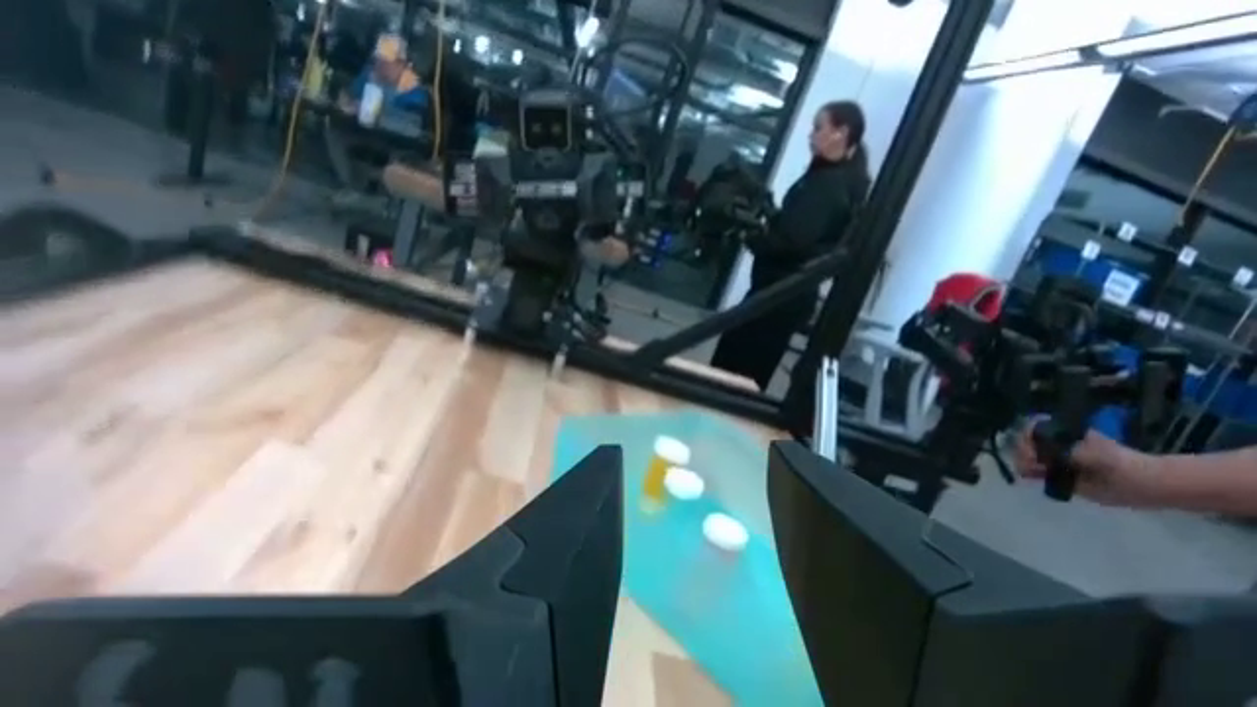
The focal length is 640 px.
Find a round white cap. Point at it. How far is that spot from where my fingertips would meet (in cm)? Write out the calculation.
Where the fingertips would meet: at (693, 471), depth ≈ 11.0 cm
Round white cap: at (727, 537), depth ≈ 38.8 cm
Ahead = object depth - fingertip depth = 38.8 - 11.0 = 27.8 cm
Right of the fingertips ≈ 4.7 cm
Down from the fingertips ≈ 8.9 cm
Straight-line distance = √(ahead² + right² + down²) = √(27.8² + 4.7² + 8.9²) = 29.6 cm
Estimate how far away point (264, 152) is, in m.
3.636
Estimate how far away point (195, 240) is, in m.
0.695
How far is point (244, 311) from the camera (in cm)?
60.9
